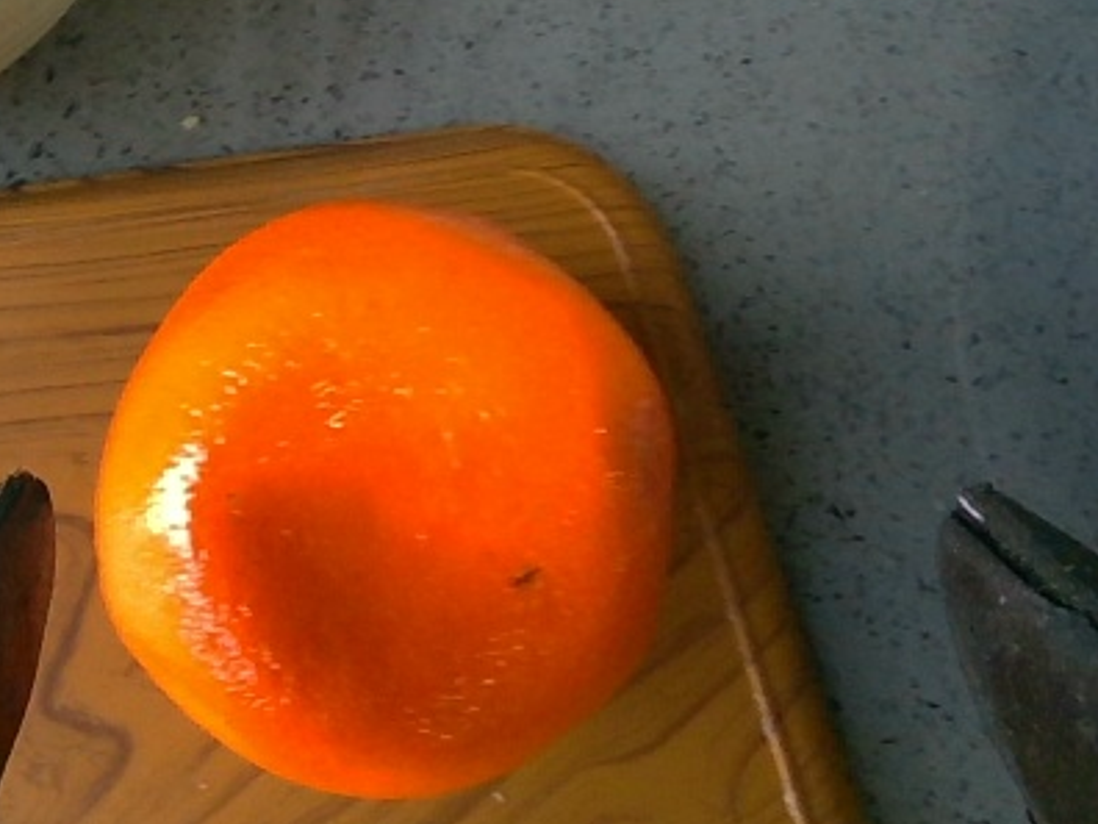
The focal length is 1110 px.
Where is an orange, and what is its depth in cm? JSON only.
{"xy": [386, 481], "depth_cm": 11.8}
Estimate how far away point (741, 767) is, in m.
0.170
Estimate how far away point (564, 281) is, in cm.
13.4
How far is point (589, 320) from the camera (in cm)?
13.0
